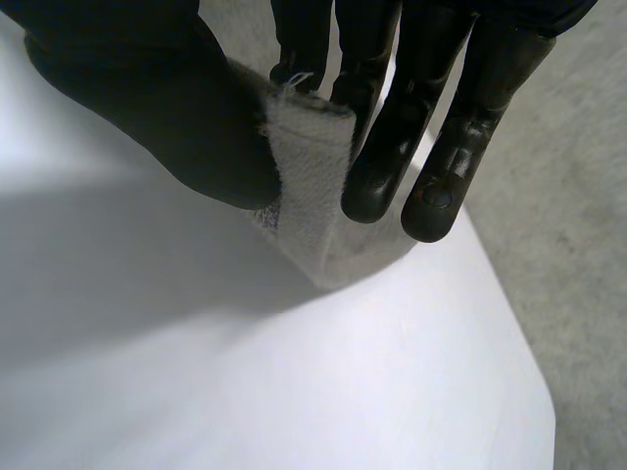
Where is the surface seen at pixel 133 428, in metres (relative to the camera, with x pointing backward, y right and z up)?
(-0.135, -0.062, -0.069)

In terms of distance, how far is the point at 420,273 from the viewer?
1.248ft

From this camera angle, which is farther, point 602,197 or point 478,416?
point 602,197

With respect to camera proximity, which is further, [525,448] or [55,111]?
[525,448]

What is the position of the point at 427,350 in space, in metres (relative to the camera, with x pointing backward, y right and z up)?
(-0.326, 0.099, -0.100)

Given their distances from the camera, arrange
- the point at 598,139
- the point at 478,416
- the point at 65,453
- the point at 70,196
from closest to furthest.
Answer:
the point at 65,453 → the point at 70,196 → the point at 478,416 → the point at 598,139

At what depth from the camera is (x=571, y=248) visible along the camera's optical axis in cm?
55.1

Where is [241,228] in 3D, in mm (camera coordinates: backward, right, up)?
(-214, -38, 2)

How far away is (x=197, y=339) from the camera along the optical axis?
167mm

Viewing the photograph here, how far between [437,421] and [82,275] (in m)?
0.27

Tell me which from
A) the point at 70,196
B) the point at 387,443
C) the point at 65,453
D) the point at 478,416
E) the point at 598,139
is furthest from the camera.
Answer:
the point at 598,139

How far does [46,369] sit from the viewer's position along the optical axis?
122 mm

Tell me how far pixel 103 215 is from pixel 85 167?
22 millimetres

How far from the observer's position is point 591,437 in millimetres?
578

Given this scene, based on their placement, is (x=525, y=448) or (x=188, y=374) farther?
(x=525, y=448)

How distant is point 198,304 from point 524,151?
1.816 feet

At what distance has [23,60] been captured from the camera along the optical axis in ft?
0.51

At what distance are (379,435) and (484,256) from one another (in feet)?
1.46

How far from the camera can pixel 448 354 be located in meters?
0.35

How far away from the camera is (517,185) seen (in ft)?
1.89

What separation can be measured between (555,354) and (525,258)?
15.4 cm

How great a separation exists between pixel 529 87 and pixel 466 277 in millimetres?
292

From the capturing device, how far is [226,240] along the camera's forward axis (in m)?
0.20
